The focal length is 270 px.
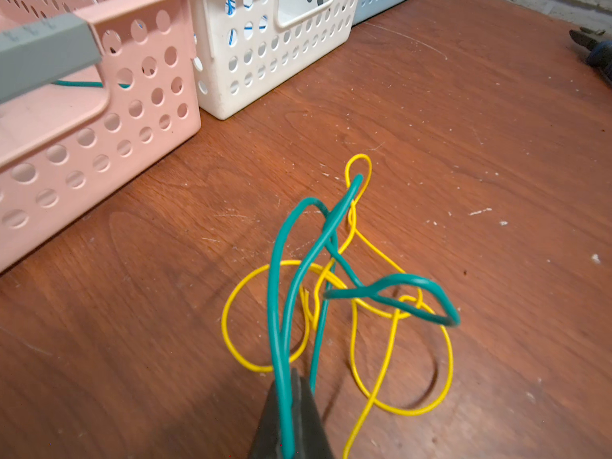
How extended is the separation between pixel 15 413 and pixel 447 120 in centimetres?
31.8

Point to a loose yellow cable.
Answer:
[390,348]

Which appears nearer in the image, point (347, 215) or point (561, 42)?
point (347, 215)

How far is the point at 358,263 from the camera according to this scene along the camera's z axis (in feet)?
0.504

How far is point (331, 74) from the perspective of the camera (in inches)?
10.21

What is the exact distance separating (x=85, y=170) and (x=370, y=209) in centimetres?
16.0

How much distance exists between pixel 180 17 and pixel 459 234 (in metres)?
0.197

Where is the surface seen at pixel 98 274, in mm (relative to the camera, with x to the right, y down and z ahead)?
(-107, 21, 131)

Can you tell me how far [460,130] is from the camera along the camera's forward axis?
23.5cm

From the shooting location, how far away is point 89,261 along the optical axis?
0.439 feet

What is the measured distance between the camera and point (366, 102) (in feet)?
0.792

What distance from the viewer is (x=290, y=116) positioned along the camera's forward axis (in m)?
0.217

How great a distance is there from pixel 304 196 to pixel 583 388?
16.7cm

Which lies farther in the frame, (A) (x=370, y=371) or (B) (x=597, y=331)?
(B) (x=597, y=331)

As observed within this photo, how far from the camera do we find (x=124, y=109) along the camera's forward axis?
13.3cm

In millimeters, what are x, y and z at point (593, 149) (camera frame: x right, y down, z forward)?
(242, -63, 243)

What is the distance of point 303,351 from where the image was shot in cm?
12.4

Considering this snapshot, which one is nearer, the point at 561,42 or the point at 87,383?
the point at 87,383
